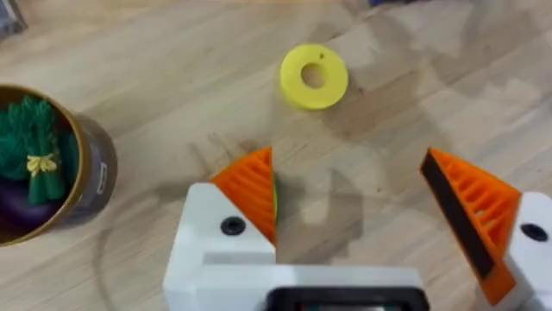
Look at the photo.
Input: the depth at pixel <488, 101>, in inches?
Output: 18 inches
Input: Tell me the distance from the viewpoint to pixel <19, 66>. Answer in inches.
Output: 15 inches
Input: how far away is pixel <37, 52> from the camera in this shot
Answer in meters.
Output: 0.39 meters
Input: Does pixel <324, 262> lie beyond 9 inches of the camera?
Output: yes
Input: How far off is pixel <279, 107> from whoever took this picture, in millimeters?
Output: 418 millimeters
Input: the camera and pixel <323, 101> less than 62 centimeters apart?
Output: yes
